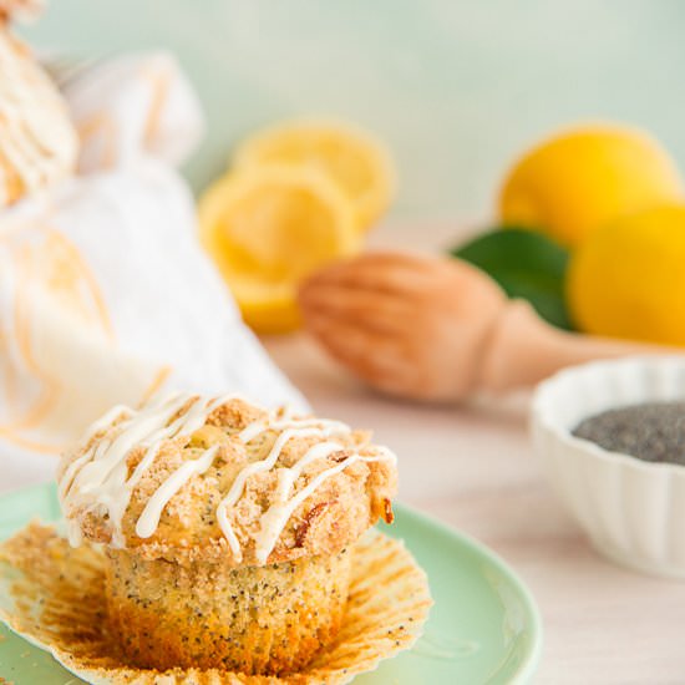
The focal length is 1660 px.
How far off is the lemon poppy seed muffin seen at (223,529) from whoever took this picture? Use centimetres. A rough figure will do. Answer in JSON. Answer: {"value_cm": 34}
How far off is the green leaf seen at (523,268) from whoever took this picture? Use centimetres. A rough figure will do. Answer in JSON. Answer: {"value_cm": 60}
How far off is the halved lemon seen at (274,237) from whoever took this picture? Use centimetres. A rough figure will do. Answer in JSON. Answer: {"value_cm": 63}
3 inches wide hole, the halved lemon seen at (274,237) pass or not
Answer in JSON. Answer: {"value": true}
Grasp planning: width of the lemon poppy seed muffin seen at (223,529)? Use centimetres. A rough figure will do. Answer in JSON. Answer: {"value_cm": 7}
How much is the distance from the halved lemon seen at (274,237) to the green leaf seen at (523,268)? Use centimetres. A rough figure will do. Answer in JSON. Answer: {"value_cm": 10}
